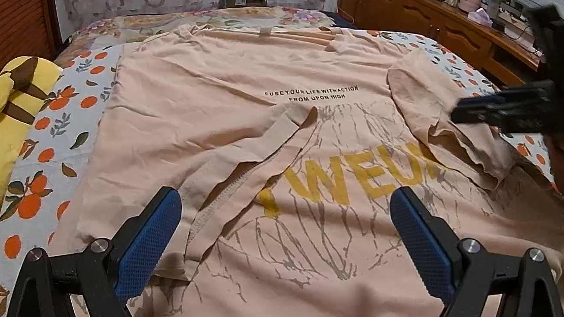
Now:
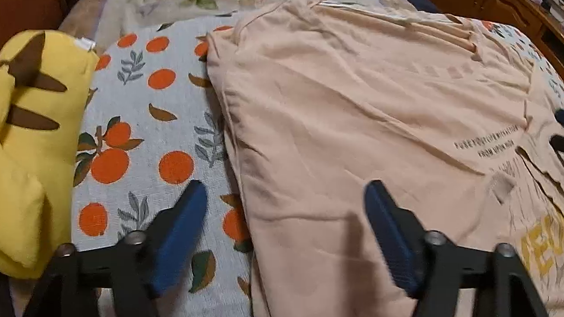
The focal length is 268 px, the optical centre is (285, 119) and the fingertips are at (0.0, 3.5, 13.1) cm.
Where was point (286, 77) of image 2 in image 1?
[154, 61]
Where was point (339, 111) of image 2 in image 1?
[176, 75]
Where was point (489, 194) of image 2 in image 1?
[280, 116]
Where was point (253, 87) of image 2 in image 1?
[133, 65]
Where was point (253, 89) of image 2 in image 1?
[132, 64]
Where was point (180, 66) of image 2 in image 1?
[108, 64]
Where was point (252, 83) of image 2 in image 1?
[133, 63]
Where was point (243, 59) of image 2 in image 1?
[134, 55]
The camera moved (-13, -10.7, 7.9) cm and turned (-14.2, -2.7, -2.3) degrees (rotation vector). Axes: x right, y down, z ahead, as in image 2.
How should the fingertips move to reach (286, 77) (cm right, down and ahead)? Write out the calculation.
In image 1: (154, 61)
Lens distortion: too large to triangulate
Depth: about 17.6 cm
Right of the camera = (x - centre x) * depth / focal length = (286 - 285) * 17.6 / 268 = 0.1 cm
Down from the camera = (y - centre y) * depth / focal length = (77 - 119) * 17.6 / 268 = -2.8 cm
Offset = (right, down, depth) - fingertips = (0.1, -2.8, 17.6) - (0.0, 3.5, 13.1) = (0.1, -6.3, 4.5) cm
Would the fingertips close on that exact spot? no
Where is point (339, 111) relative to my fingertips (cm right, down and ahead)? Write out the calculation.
In image 1: (176, 75)
Lens distortion: small
Without the rotation = (176, 75) rotated by (14.2, 2.7, 2.3) degrees = (186, -1)
Parallax in x = 186 - 339 = -153 px
Pixels from centre = 186 - 285 = -99 px
Depth = (focal length * move right - pixels from centre * move ahead) / parallax = (268 * (-13) - (-99) * 7.9) / (-153) = (-3484 - (-782.1)) / (-153) = -2701.9 / (-153) = 17.7 cm
Right of the camera = (x - centre x) * depth / focal length = (339 - 285) * 17.7 / 268 = 3.6 cm
Down from the camera = (y - centre y) * depth / focal length = (111 - 119) * 17.7 / 268 = -0.5 cm
Offset = (right, down, depth) - fingertips = (3.6, -0.5, 17.7) - (0.0, 3.5, 13.1) = (3.6, -4.0, 4.6) cm
Would the fingertips close on that exact spot? no
